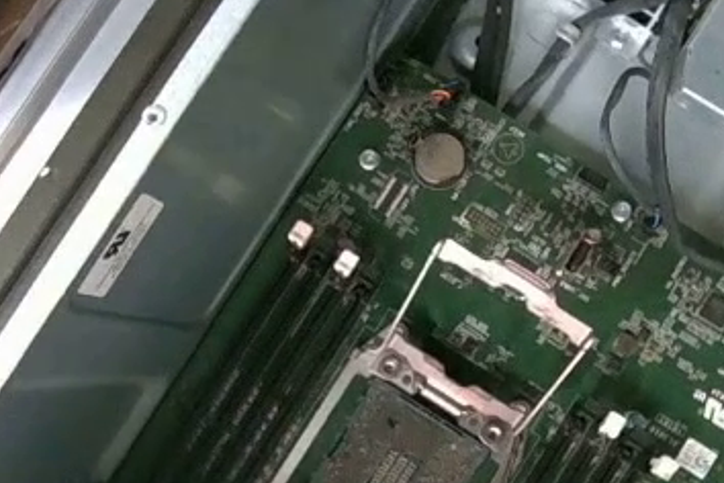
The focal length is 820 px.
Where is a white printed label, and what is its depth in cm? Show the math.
Position in the image: (131, 232)
Edges: (89, 295), (153, 198)
Apparent span = √((153 - 89)² + (295 - 198)²) = 116 px
Physical span ≈ 3.0 cm
Depth = focal length · physical span / apparent span = 820 · 3.0 / 116 = 21.2 cm
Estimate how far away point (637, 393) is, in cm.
31.3
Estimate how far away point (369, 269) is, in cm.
31.1
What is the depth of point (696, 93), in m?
0.238
